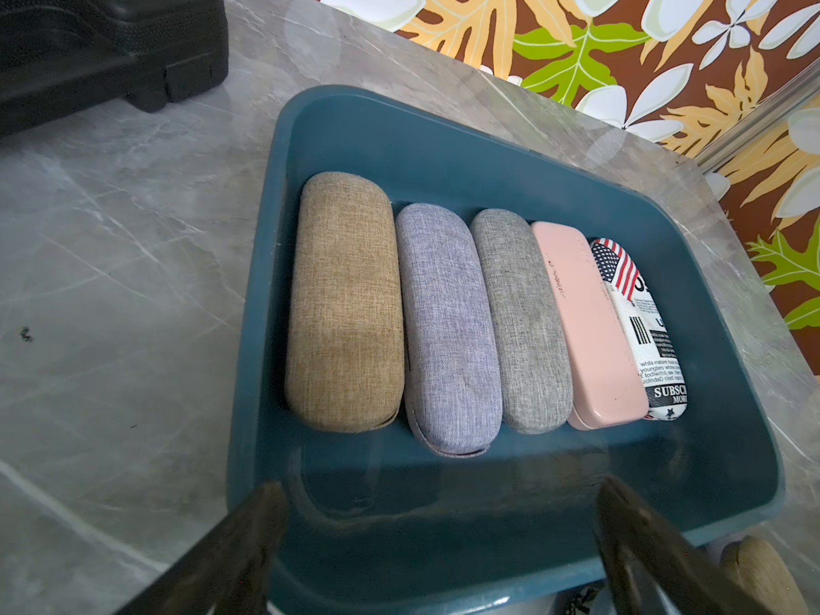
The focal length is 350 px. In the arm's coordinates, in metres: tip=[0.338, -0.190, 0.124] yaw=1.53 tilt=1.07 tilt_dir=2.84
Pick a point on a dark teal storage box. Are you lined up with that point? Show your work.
Dark teal storage box: pixel (419, 532)
Going straight down, the gripper lands at: (350, 510)
Offset right in the picture ≈ 0.035 m
Offset up in the picture ≈ -0.010 m
Picture right, in the arm's axes = (cos(yaw), sin(yaw)) = (cos(1.53), sin(1.53)) = (0.041, 0.999)
Picture up, in the arm's axes = (-sin(yaw), cos(yaw)) = (-0.999, 0.041)
Move = offset right × picture right + offset up × picture up = 0.035 × (0.041, 0.999) + (-0.010) × (-0.999, 0.041) = (0.011, 0.035) m
Goal = tip + move = (0.338, -0.190) + (0.011, 0.035) = (0.349, -0.155) m
Length of the move = √(0.011² + 0.035²) = 0.037 m
Lined up (within 0.02 m)? 0.037 ≥ 0.02, so no
